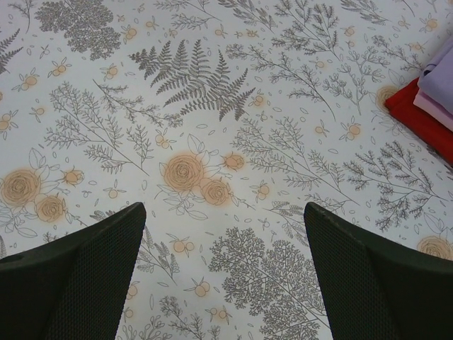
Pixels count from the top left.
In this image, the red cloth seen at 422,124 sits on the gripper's right.
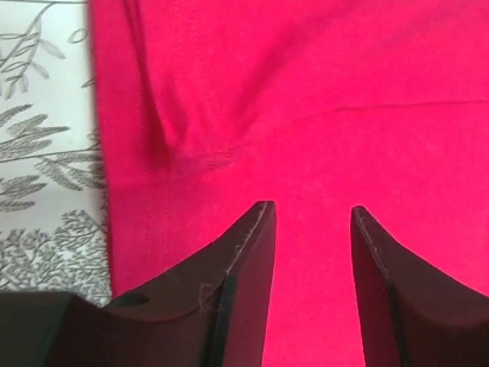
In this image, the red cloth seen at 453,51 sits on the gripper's right.
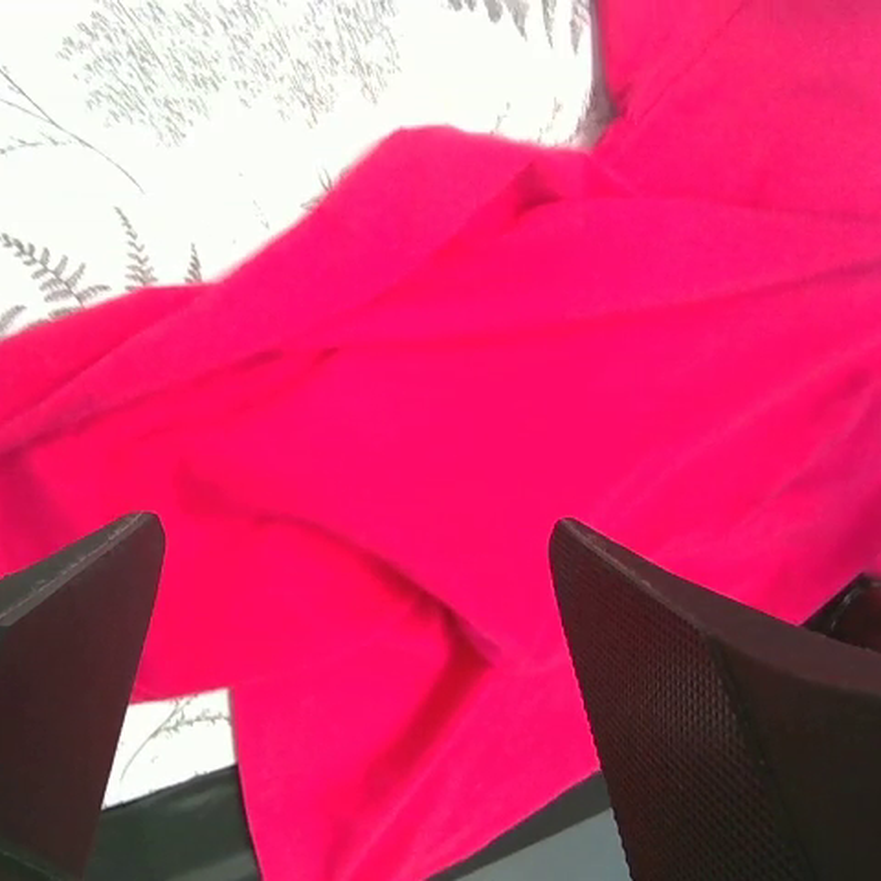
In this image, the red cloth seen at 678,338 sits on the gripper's right.
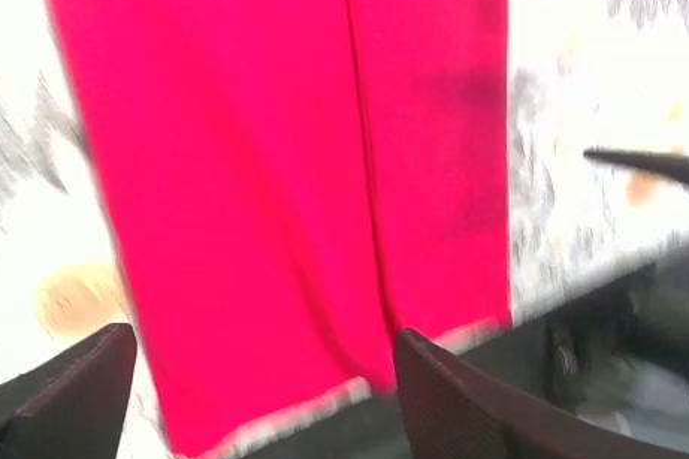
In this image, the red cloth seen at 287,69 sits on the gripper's right.
